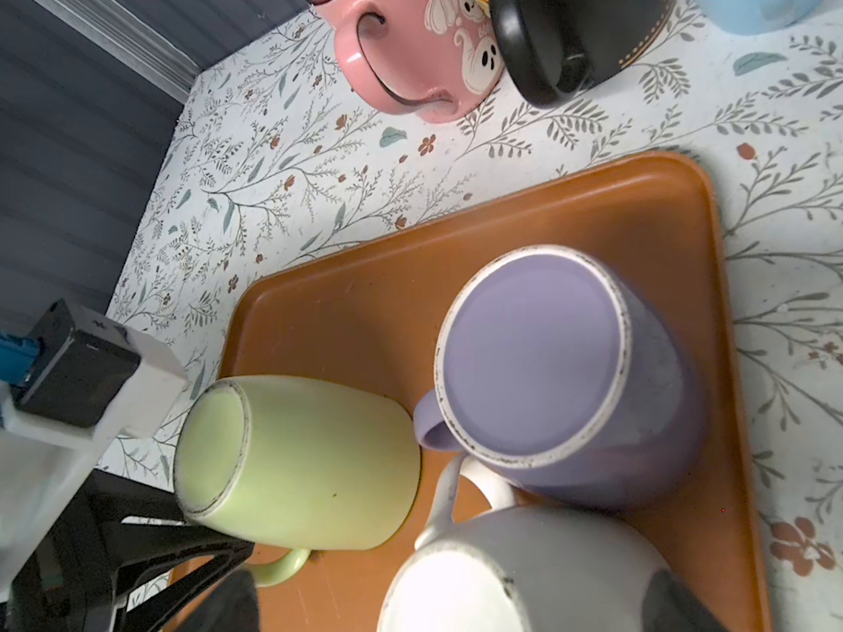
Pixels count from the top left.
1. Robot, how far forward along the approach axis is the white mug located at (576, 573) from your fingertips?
3.8 cm
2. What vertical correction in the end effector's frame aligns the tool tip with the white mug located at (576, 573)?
4.5 cm down
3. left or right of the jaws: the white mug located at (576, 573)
right
